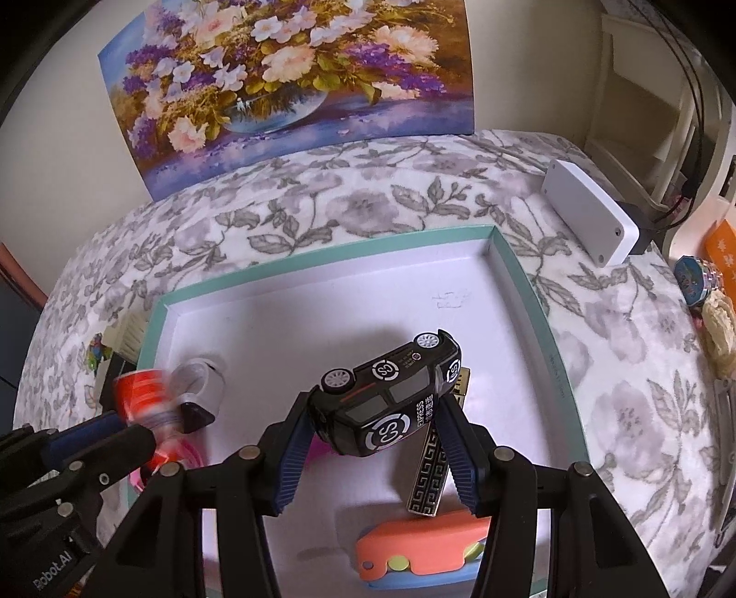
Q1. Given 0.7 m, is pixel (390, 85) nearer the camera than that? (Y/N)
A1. Y

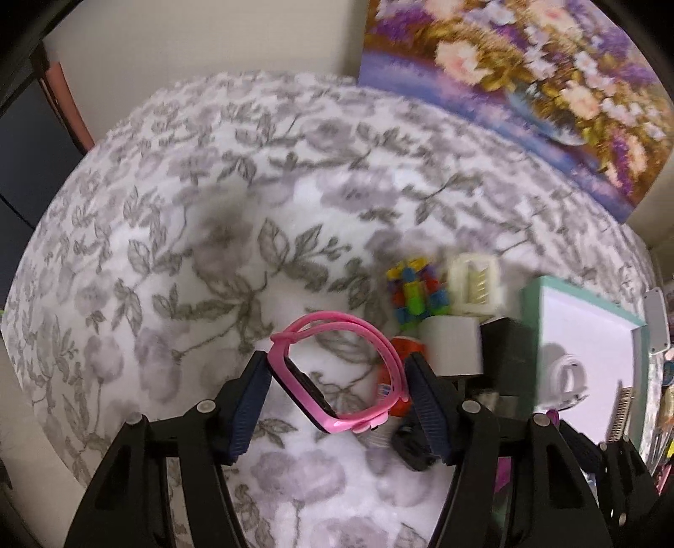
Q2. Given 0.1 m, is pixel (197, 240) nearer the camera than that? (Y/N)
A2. N

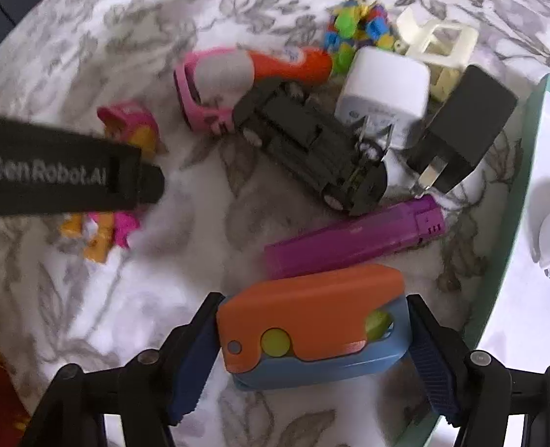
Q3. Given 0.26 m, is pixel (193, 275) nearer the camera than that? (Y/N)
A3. Y

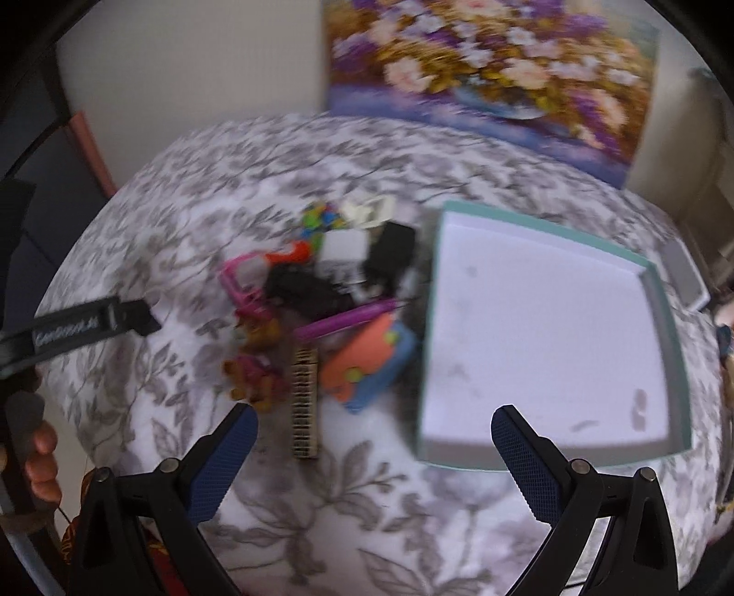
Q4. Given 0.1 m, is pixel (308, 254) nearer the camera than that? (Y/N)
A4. N

